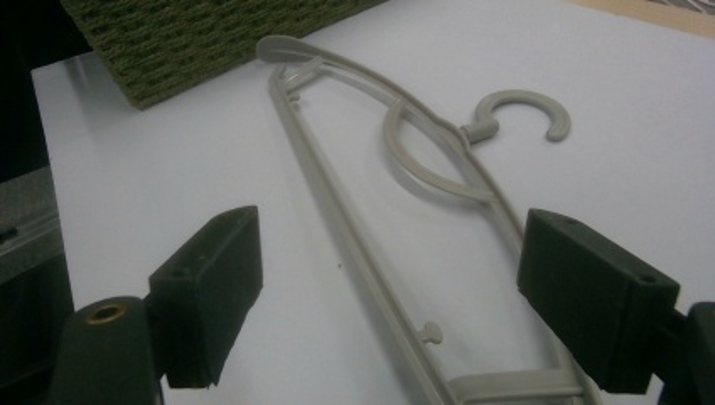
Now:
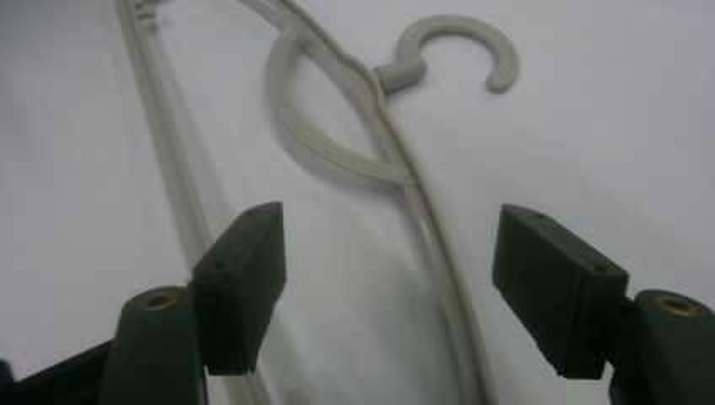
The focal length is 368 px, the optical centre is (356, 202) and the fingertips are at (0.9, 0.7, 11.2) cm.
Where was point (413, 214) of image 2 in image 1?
[500, 223]
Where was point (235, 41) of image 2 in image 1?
[355, 113]
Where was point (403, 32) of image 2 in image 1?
[479, 102]
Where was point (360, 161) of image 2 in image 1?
[456, 185]
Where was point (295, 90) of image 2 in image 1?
[402, 142]
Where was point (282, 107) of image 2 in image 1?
[397, 152]
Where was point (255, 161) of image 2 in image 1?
[377, 189]
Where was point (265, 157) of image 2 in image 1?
[384, 187]
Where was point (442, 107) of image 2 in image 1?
[513, 152]
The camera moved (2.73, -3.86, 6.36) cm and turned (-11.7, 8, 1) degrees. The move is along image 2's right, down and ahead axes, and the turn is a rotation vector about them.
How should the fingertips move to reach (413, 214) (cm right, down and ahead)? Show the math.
Match in image 1: (500, 223)
Lens distortion: small
Corrected for the turn = (500, 223) rotated by (11.7, -8, -1) degrees = (444, 146)
Shift in y = 146 − 214 = -68 px
Pixels from centre = 146 − 202 = -56 px
Depth = (focal length × move down − pixels from centre × move ahead) / shift = (368 × (-3.86) − (-56) × 6.36) / (-68) = (-1420.48 − (-356.16)) / (-68) = -1064.32 / (-68) = 15.7 cm
Right of the camera = (x − centre x) × depth / focal length = (413 − 356) × 15.7 / 368 = 2.4 cm
Down from the camera = (y − centre y) × depth / focal length = (214 − 202) × 15.7 / 368 = 0.5 cm
From the fingertips = (right, down, depth) − fingertips = (2.4, 0.5, 15.7) − (0.9, 0.7, 11.2) = (1.5, -0.2, 4.5) cm
Would the fingertips close on that exact spot? no
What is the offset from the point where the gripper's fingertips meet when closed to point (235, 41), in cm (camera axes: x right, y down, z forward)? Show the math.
Match in image 1: (355, 113)
Lens distortion: small
Corrected for the turn = (355, 113) rotated by (11.7, -8, -1) degrees = (299, 27)
Shift in x = 299 − 235 = 64 px
Pixels from centre = 299 − 356 = -57 px
Depth = (focal length × move right − pixels from centre × move ahead) / shift = (368 × 2.73 − (-57) × 6.36) / 64 = (1004.64 − (-362.52)) / 64 = 1367.16 / 64 = 21.4 cm
Right of the camera ≈ -7.2 cm
Down from the camera ≈ -9.5 cm
From the fingertips = (right, down, depth) − fingertips = (-7.2, -9.5, 21.4) − (0.9, 0.7, 11.2) = (-8.1, -10.2, 10.2) cm
Would the fingertips close on that exact spot? no
